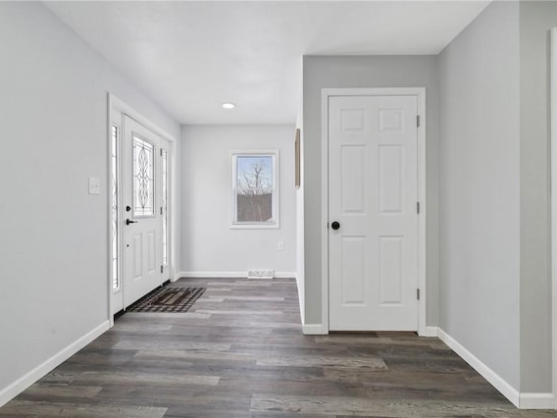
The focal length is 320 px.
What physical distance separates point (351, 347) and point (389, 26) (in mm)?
2415

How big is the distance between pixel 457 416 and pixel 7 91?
3.04m

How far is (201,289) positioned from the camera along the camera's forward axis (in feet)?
13.8

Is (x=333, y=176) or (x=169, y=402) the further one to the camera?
(x=333, y=176)

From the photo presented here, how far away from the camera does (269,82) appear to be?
3337 millimetres

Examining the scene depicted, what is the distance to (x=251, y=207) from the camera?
4958 mm

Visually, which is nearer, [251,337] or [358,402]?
[358,402]

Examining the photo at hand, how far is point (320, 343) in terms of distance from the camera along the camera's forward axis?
2582 millimetres

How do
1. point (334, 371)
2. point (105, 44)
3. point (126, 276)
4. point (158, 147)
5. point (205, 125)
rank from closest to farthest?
1. point (334, 371)
2. point (105, 44)
3. point (126, 276)
4. point (158, 147)
5. point (205, 125)

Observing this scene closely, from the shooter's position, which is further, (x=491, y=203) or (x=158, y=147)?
(x=158, y=147)

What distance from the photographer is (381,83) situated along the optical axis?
9.12 ft

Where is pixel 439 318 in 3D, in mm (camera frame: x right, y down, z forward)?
(1359, 922, 2725)

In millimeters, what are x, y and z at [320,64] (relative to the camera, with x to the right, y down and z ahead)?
(358, -1244, 2776)

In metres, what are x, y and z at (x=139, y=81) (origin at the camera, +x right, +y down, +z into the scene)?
(-1.42, -1.30, 3.29)

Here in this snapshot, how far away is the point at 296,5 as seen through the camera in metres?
2.07

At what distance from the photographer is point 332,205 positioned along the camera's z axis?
110 inches

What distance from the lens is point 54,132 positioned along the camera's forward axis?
220 cm

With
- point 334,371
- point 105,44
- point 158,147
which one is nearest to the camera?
point 334,371

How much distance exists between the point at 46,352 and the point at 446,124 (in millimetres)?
3348

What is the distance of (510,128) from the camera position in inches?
73.8

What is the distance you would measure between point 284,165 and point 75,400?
3752 millimetres

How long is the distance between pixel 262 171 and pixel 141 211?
6.20 ft

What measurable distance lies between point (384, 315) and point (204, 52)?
270 cm
